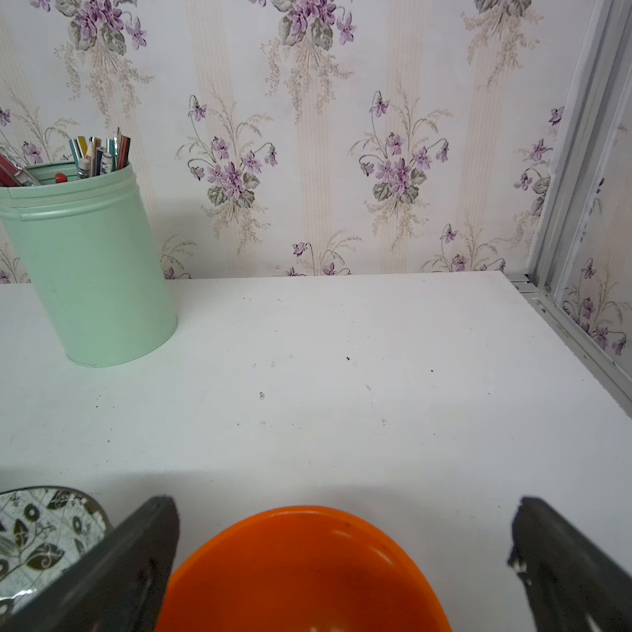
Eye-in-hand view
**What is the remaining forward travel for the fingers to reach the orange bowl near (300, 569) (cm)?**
3.1 cm

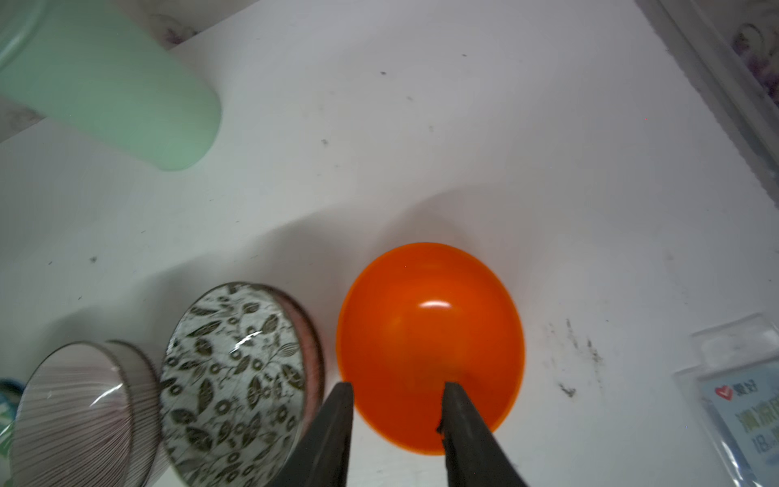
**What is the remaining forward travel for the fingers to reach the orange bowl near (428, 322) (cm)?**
9.0 cm

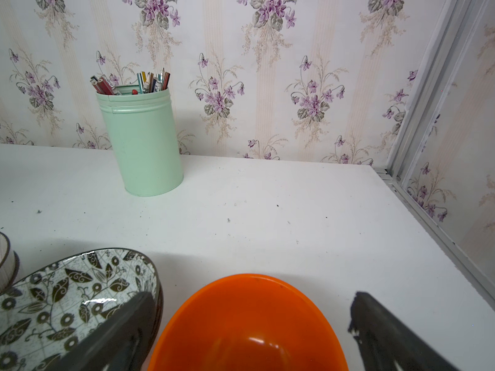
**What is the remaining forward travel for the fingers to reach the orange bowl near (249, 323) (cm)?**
4.1 cm

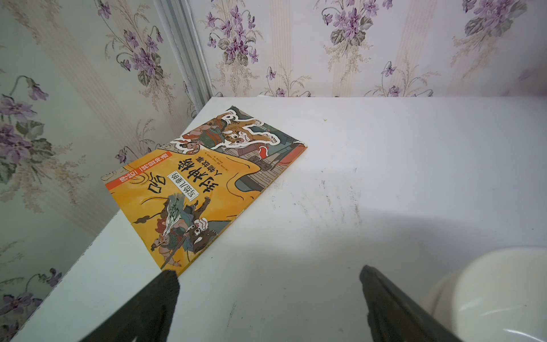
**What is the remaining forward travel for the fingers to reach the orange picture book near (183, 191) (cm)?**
14.3 cm

